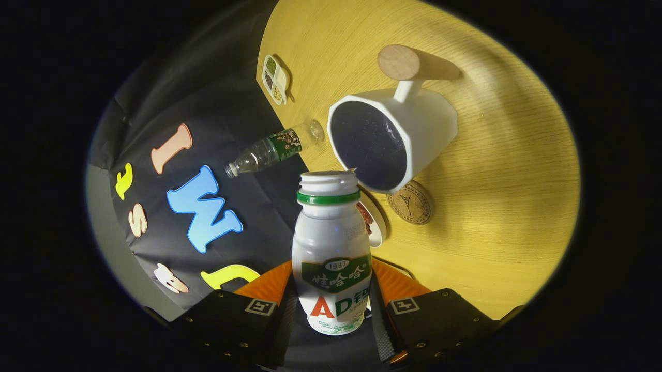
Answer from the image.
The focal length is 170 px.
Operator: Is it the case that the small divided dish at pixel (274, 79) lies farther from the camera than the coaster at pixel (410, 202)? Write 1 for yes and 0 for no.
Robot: 1
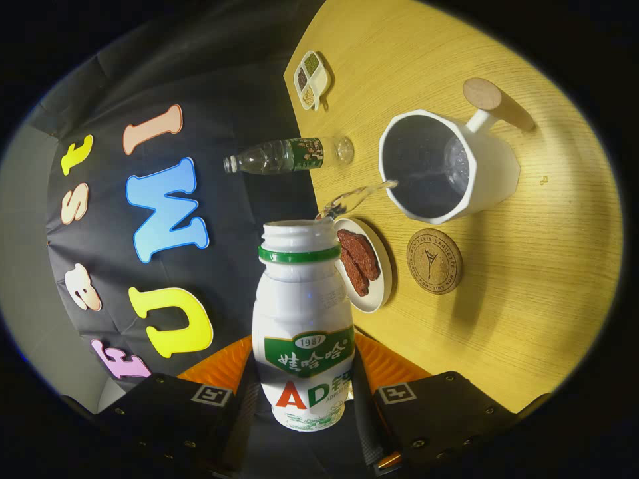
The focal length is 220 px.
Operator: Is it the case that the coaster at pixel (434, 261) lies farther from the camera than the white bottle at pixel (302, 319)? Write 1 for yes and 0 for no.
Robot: 1
